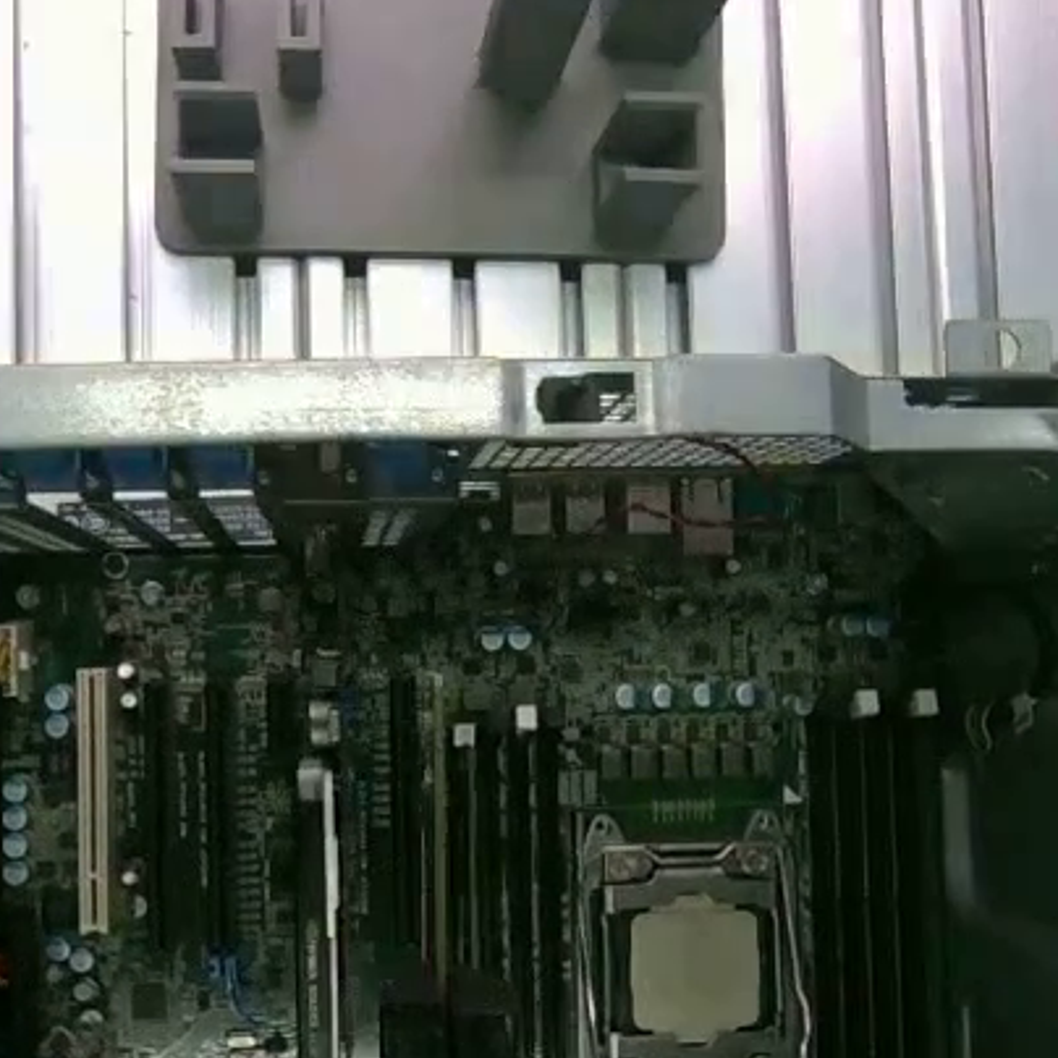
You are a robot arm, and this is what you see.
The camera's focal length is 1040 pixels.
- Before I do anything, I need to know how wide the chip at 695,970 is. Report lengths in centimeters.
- approx. 4.4 cm
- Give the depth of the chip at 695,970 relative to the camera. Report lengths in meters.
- approx. 0.345 m
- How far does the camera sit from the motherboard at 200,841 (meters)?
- approx. 0.348 m
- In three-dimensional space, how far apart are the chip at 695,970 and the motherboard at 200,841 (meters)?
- approx. 0.171 m
